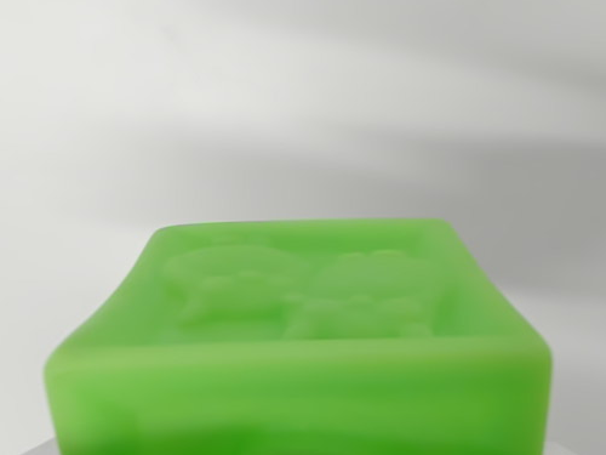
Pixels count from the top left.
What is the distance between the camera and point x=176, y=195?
around 243 mm
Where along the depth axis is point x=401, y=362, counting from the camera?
around 69 mm
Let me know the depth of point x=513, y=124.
around 231 mm
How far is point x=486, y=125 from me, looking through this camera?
around 232 mm
